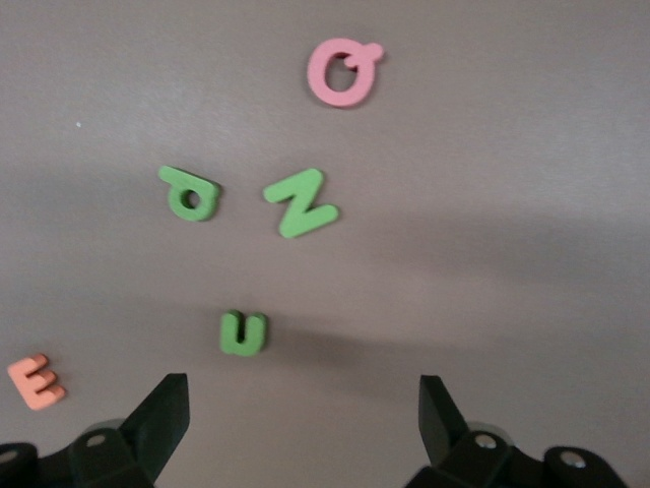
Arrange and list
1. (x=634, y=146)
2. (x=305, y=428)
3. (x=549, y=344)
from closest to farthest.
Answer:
(x=634, y=146)
(x=549, y=344)
(x=305, y=428)

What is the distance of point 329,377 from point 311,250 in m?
0.08

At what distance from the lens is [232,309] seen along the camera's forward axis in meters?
0.23

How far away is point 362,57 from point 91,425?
274 millimetres

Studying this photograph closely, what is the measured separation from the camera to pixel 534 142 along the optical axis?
20.1 centimetres

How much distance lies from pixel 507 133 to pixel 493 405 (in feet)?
0.50

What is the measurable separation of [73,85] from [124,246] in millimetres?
92

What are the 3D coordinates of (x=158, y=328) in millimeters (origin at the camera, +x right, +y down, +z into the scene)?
(-102, 48, 235)

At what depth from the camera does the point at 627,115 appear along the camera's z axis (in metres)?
0.20

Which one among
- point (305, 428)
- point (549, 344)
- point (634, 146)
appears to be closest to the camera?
point (634, 146)

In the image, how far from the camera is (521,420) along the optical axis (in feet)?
0.75

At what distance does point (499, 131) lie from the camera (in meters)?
0.20

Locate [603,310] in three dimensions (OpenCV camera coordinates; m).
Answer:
(0.150, 0.034, 0.213)

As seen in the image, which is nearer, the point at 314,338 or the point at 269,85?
the point at 269,85

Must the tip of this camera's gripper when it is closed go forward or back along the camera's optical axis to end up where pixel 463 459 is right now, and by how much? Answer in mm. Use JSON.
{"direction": "back", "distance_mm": 67}

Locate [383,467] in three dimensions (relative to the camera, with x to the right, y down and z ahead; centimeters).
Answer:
(3.4, 13.4, 23.9)

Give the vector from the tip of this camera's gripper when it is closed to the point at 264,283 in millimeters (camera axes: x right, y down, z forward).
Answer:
(-26, -42, 61)

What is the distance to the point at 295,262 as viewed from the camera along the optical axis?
222mm

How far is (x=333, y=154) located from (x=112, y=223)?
0.13 meters

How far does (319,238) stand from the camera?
218 millimetres

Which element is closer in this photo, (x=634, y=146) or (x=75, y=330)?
(x=634, y=146)

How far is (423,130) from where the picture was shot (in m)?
0.20

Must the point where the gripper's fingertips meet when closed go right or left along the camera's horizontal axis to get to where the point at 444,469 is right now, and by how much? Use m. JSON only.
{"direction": "right", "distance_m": 0.037}

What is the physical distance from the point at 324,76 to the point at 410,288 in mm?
120

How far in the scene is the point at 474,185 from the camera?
0.21 meters

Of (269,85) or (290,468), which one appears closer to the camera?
(269,85)

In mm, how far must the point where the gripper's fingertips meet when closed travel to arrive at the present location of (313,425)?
87
